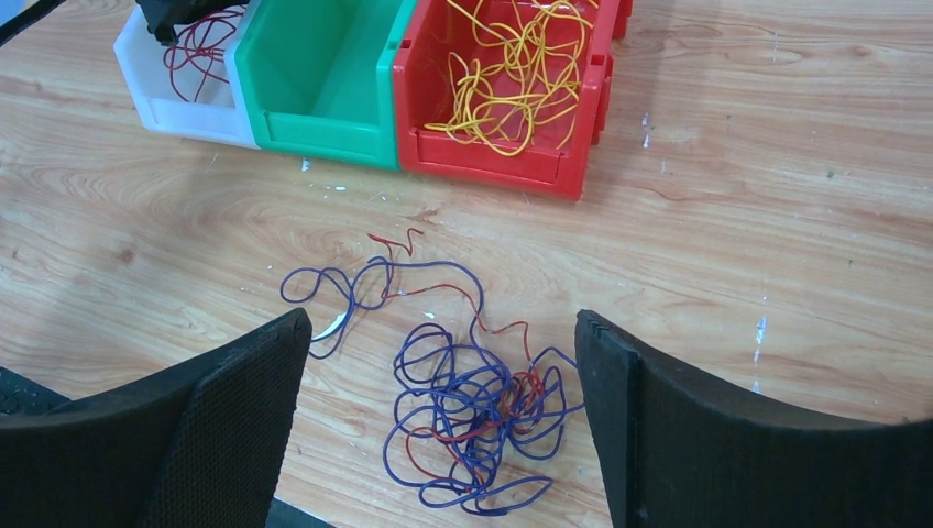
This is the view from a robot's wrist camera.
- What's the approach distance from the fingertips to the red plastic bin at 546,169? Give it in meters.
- approx. 0.139 meters
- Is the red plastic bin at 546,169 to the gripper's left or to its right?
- right
